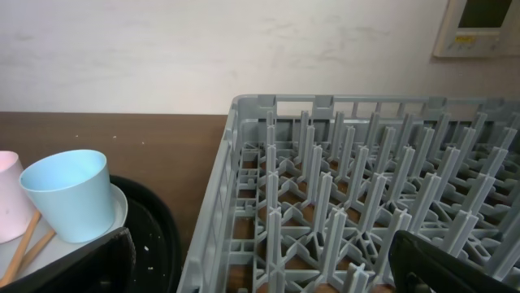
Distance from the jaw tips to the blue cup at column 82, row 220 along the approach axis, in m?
0.142

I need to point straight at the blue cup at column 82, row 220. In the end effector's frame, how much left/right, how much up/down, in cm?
18.3 to the left, 11.2 down

